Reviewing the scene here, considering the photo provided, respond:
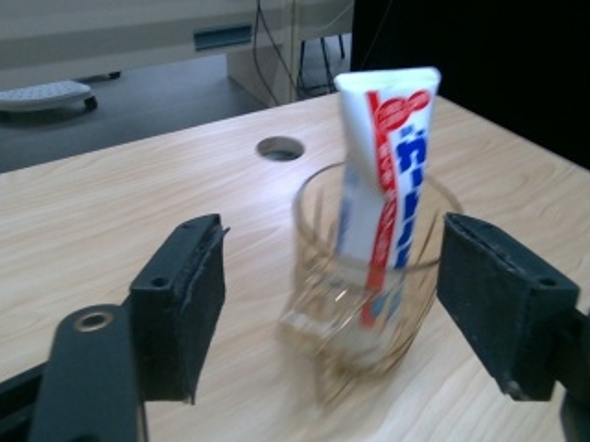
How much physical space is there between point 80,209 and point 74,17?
109.0cm

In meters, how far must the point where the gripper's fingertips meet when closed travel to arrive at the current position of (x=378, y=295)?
0.072

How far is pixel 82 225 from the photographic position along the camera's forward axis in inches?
12.20

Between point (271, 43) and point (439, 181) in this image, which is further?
point (271, 43)

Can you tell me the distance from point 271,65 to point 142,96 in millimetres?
670

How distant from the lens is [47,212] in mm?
321

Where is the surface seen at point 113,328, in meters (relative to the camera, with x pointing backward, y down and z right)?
(-0.063, 0.017, -0.029)

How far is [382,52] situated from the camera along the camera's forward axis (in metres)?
1.364

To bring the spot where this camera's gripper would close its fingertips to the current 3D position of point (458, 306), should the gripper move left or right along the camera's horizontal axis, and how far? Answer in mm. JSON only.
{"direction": "right", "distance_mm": 30}

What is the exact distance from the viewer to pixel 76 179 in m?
0.356

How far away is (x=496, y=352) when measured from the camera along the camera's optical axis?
0.258ft

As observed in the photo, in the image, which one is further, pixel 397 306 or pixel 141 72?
pixel 141 72

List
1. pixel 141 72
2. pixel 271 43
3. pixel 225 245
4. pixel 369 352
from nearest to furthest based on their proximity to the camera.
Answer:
pixel 369 352, pixel 225 245, pixel 271 43, pixel 141 72

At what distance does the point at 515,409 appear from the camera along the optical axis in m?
0.216

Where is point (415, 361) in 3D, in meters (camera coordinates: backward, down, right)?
(-0.235, 0.083, 0.071)

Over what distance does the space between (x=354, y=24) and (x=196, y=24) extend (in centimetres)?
54.3

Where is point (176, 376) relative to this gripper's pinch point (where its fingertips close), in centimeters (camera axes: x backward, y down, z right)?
(4.1, 2.1, -3.0)

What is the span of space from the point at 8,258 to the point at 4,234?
2.9cm

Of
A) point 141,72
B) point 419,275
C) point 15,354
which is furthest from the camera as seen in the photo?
point 141,72

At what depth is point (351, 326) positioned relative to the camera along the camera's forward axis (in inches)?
7.64

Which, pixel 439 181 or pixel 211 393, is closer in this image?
pixel 211 393

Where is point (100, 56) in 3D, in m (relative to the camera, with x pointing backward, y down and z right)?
(-1.228, -0.513, -0.604)

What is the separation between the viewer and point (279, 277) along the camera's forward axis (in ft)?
0.917

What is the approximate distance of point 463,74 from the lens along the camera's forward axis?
4.374 ft

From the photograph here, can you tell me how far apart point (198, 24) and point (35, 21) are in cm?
47.3

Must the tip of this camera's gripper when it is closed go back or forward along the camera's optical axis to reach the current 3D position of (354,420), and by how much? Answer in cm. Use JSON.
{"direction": "forward", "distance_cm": 9.4}

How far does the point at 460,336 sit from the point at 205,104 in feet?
5.763
